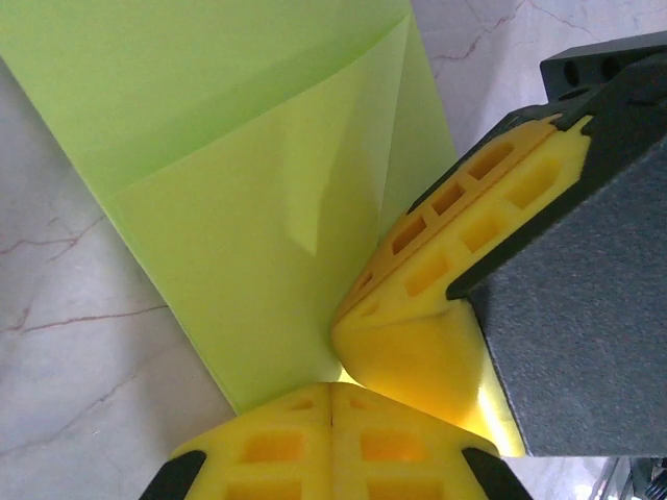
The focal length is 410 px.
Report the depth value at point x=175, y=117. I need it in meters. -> 0.071 meters.
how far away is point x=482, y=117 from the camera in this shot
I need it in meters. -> 0.135 meters.
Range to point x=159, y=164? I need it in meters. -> 0.070 meters.
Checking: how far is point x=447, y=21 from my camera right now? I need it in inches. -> 4.7 inches.
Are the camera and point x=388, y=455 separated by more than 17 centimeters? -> No.
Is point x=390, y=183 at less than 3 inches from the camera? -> No.
